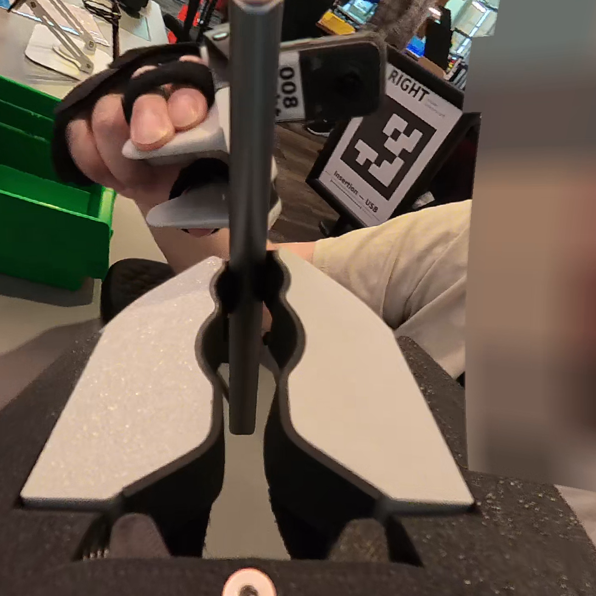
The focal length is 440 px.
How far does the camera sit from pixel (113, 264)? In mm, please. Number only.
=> 471
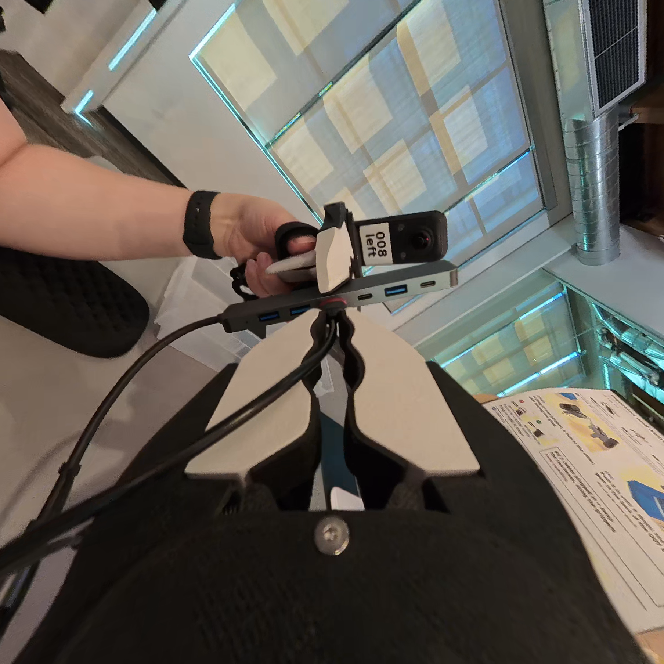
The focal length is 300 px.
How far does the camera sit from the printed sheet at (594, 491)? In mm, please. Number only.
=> 382
